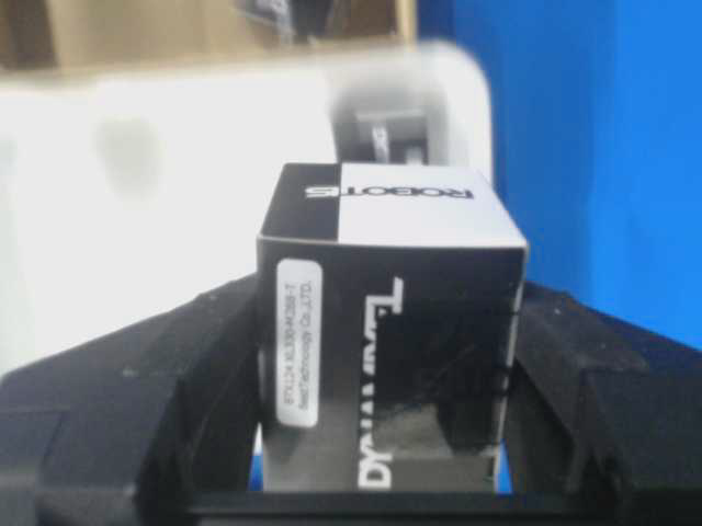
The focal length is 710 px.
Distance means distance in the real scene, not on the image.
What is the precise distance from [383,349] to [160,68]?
31.7 cm

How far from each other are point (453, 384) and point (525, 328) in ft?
0.050

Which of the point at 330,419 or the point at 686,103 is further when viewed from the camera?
the point at 686,103

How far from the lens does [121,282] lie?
1.356ft

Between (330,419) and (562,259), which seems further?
(562,259)

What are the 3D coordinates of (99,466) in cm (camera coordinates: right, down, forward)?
(-2.7, 2.1, 7.7)

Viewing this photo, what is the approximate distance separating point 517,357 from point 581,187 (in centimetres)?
30.2

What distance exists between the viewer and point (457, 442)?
12.2 cm

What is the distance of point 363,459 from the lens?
0.406 ft

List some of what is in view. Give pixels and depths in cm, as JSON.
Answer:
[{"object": "box", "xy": [389, 363], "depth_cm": 11.8}]

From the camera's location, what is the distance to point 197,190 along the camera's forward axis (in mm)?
404

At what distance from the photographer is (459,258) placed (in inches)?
4.37

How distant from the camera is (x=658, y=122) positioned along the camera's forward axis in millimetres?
382

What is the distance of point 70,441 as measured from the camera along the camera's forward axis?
0.078 metres

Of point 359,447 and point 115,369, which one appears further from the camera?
point 359,447

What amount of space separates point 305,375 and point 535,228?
1.019 ft

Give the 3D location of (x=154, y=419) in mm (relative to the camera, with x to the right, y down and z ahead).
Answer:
(-22, 17, 81)

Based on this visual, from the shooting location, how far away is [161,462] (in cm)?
8.3
